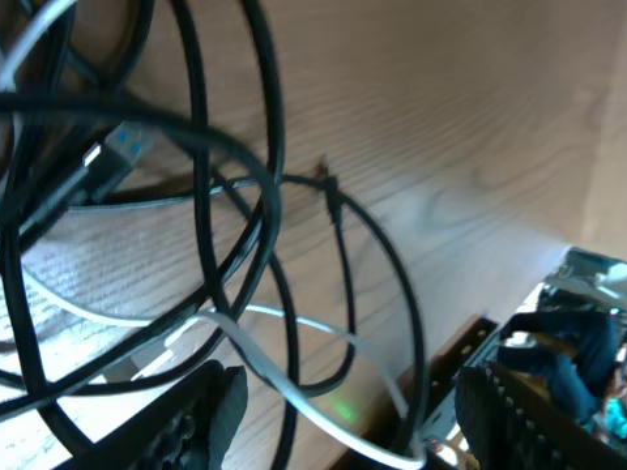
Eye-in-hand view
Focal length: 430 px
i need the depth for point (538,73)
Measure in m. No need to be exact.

Approximately 0.40 metres.

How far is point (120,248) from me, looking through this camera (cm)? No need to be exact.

Approximately 18 centimetres.

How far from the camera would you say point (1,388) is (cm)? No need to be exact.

Approximately 16 centimetres.

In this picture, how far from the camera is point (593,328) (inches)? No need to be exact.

Approximately 67 inches.

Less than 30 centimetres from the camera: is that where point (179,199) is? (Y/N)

Y.

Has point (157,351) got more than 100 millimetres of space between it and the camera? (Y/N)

Y.

